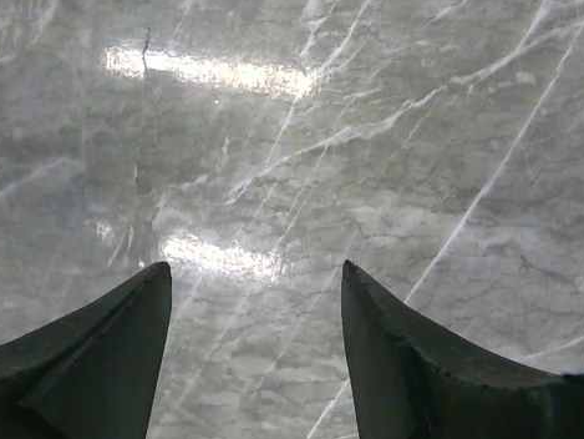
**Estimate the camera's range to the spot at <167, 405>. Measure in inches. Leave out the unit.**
12.1

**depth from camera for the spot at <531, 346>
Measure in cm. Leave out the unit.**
26.0

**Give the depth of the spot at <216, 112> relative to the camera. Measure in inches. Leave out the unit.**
10.5

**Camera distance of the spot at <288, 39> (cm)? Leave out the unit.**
25.4

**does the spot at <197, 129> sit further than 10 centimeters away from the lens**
Yes.

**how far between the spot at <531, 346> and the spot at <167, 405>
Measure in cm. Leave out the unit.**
21.6

